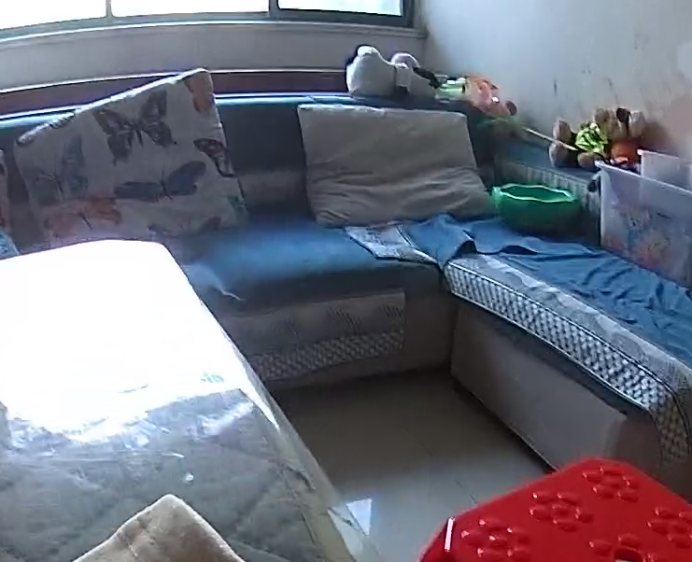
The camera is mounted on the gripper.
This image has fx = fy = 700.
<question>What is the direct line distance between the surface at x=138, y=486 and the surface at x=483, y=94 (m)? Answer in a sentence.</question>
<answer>The distance of the surface at x=138, y=486 from the surface at x=483, y=94 is about 2.51 m.</answer>
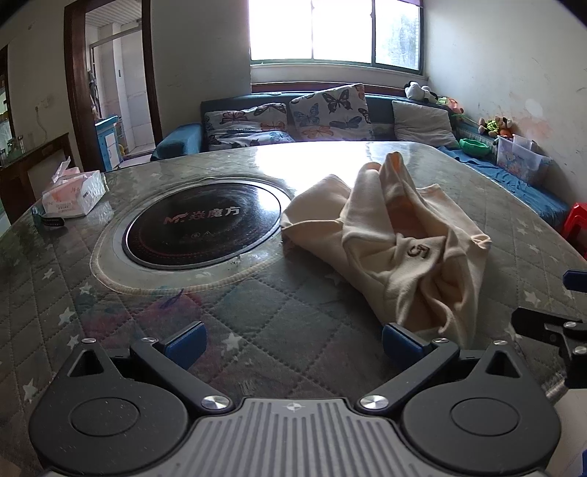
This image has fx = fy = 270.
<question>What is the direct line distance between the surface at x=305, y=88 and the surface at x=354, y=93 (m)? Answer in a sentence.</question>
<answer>The distance of the surface at x=305, y=88 from the surface at x=354, y=93 is about 0.64 m.</answer>
